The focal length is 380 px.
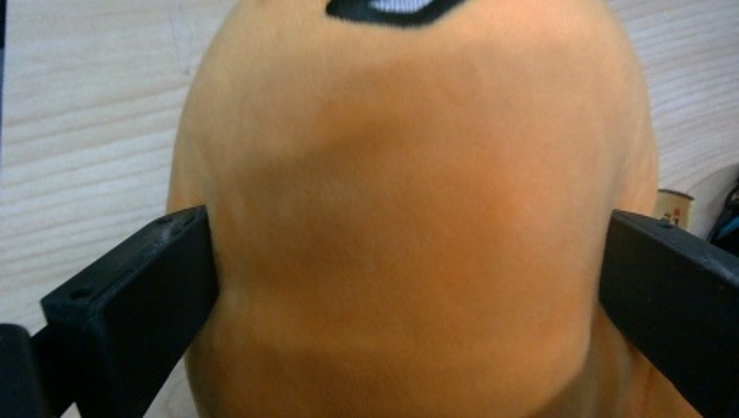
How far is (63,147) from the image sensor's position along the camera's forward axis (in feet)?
0.539

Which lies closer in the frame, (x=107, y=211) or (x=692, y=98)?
(x=107, y=211)

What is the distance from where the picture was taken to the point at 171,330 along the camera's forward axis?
0.233 ft

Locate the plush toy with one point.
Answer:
(410, 216)

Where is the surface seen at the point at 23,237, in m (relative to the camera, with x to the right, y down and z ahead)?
(-0.137, 0.011, 0.149)

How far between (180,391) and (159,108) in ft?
0.401

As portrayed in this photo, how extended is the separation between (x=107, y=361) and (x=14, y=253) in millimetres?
136

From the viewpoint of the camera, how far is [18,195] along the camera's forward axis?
0.155 m

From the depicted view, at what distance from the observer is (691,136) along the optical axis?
0.573 feet

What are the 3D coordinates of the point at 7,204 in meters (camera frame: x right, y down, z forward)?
(-0.148, -0.002, 0.154)

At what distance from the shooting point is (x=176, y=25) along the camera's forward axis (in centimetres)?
19.2

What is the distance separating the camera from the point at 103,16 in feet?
0.632

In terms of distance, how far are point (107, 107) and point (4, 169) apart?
48mm

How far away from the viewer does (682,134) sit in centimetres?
17.5

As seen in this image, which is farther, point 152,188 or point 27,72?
point 27,72

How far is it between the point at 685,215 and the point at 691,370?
12.4 centimetres

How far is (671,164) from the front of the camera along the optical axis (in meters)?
0.169

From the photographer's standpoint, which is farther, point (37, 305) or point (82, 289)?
point (37, 305)
